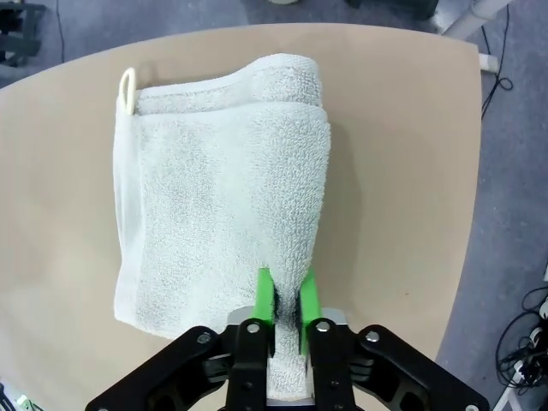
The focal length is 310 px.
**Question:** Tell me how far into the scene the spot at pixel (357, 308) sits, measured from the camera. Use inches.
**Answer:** 8.6 inches from the camera.

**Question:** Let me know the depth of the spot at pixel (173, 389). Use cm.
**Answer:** I'd say 8.3 centimeters.

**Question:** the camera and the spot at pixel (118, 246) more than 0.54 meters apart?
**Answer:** No.

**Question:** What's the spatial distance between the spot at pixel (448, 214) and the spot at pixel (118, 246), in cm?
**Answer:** Somewhere around 26.6 centimeters.

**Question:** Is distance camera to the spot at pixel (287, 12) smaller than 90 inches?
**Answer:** Yes.

